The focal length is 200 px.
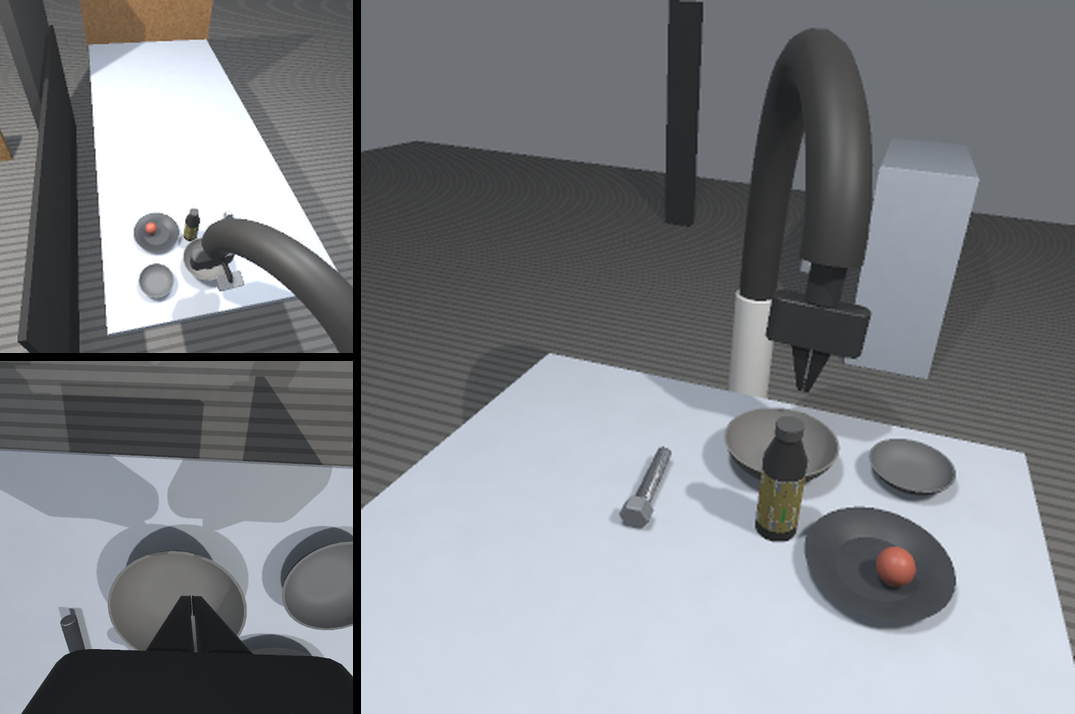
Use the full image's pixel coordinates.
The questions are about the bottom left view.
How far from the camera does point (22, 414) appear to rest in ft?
2.599

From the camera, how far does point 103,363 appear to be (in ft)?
2.342

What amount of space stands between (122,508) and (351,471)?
23.2 cm

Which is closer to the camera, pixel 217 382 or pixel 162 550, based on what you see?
pixel 162 550

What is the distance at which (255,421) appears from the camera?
743 millimetres

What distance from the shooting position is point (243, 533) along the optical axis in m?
0.218

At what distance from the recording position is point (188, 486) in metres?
0.205

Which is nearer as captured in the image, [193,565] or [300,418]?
[193,565]

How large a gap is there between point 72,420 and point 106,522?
794 millimetres

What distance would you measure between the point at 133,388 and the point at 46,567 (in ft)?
2.504

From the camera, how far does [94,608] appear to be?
272 mm

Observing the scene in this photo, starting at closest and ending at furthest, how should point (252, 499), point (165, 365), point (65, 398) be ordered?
1. point (252, 499)
2. point (165, 365)
3. point (65, 398)

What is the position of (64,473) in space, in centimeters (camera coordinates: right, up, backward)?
(-11.9, 6.8, -20.9)

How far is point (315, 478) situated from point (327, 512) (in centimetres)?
4.0

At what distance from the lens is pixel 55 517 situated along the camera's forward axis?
22.8 centimetres

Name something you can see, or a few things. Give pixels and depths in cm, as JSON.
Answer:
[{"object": "bowl", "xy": [162, 588], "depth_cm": 24.7}]

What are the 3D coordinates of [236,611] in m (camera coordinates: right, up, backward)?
(0.067, -0.081, -0.218)

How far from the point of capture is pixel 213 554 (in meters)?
0.230
